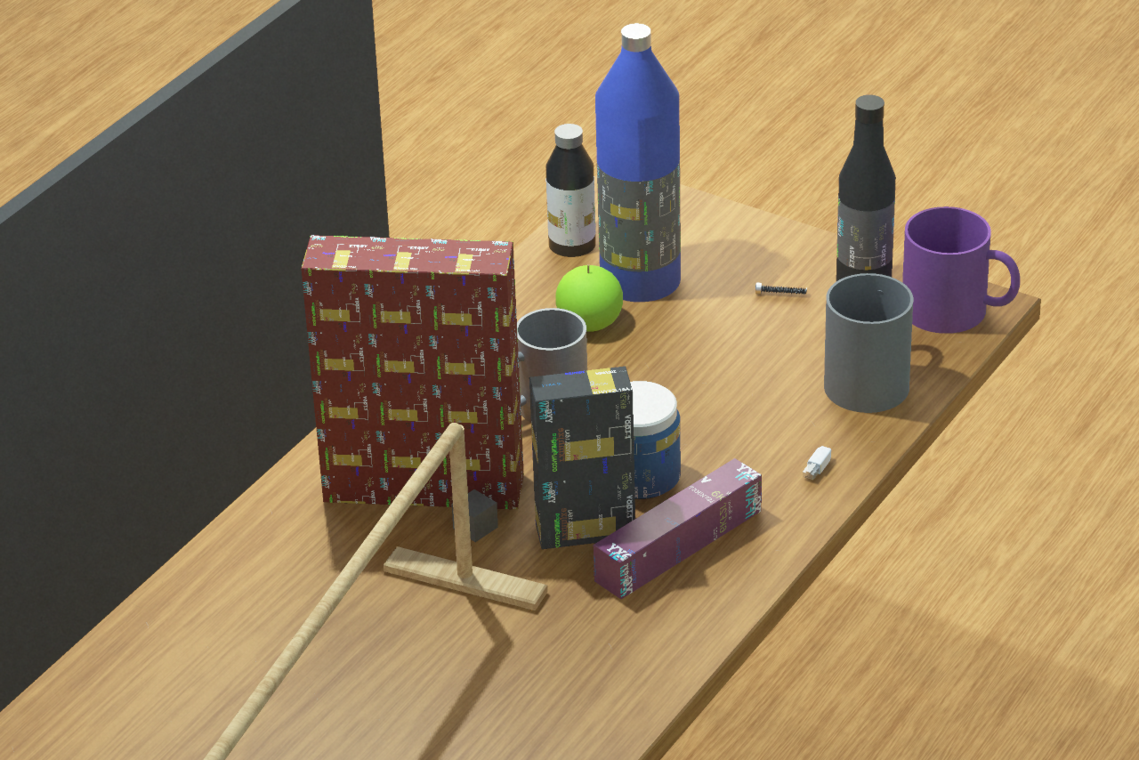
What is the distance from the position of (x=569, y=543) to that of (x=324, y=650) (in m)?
0.27

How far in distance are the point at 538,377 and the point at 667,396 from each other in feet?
0.56

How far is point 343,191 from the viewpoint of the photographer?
3841 mm

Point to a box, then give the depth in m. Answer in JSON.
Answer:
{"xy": [582, 455], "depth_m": 3.064}

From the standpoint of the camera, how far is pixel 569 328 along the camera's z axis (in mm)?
3287

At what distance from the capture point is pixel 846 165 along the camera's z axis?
11.062 ft

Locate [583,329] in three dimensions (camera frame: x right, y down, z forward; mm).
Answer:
(14, -51, 3258)

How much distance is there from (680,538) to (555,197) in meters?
0.55

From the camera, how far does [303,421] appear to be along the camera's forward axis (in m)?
3.93

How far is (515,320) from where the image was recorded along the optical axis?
309.5 centimetres

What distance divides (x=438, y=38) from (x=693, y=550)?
8.176 ft

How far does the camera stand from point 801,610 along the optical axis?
425.2 cm

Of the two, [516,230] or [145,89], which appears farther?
[145,89]

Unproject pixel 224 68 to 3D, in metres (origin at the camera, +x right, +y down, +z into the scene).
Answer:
(-0.381, -0.344, 3.549)

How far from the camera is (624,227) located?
11.155ft

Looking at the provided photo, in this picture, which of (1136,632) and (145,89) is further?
(145,89)

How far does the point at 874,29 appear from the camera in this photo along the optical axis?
5.45 meters

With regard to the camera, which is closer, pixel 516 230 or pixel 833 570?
pixel 833 570
